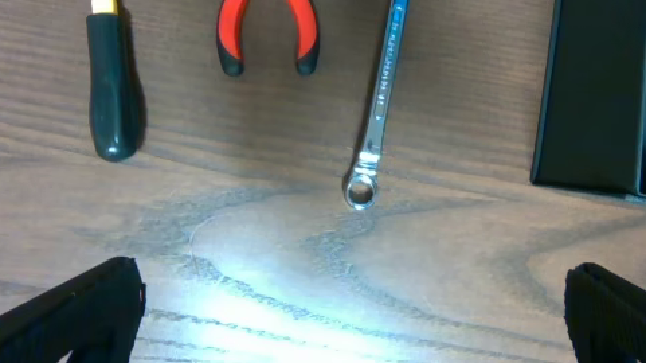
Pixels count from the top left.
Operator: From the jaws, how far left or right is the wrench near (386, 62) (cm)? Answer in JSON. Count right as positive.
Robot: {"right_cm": 1.7}
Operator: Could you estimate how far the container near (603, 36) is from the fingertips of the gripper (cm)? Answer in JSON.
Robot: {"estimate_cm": 20.2}
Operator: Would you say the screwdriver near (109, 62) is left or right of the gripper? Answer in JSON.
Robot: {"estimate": "left"}
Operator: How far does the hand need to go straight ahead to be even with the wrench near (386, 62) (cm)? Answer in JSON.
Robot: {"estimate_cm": 17.0}
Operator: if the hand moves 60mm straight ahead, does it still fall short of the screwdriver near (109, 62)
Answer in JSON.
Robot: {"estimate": true}
